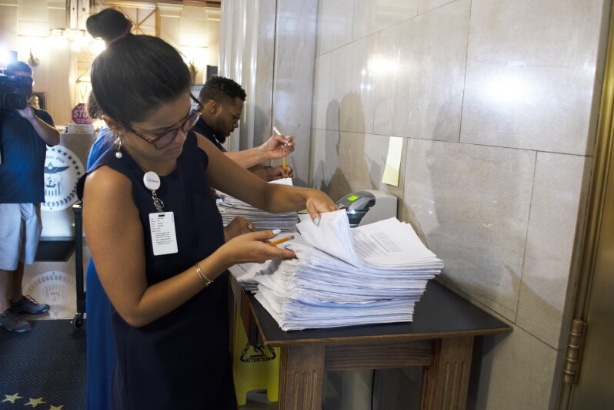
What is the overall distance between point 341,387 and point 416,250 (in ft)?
4.20

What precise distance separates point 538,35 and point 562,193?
0.36 m

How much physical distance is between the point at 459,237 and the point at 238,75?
2086 millimetres

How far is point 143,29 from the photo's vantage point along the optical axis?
10492 millimetres

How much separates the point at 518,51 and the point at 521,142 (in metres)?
0.21

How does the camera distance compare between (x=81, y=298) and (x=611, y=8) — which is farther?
(x=81, y=298)

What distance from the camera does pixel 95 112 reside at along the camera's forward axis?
70.3 inches

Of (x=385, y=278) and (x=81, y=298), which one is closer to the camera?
(x=385, y=278)

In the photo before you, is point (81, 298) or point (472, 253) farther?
point (81, 298)

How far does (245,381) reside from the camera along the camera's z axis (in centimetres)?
260

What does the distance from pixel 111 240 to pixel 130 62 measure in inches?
14.4

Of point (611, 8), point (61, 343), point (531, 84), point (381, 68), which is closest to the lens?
point (611, 8)

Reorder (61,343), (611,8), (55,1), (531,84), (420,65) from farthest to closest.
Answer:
(55,1) > (61,343) > (420,65) > (531,84) > (611,8)

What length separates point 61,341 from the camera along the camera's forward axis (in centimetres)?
333

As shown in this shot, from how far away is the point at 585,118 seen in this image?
1034 mm

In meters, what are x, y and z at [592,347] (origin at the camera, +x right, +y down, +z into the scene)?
(0.58, 0.29, 1.07)

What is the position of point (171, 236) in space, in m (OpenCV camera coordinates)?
(-0.30, 0.07, 1.17)

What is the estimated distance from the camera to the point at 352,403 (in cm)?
224

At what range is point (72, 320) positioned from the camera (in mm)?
3678

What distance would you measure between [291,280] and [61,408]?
2038 millimetres

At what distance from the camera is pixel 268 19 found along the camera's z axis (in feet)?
9.57

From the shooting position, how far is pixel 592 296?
1056 millimetres

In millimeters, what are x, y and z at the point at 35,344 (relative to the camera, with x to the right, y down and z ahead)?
(-1701, 871, 3283)
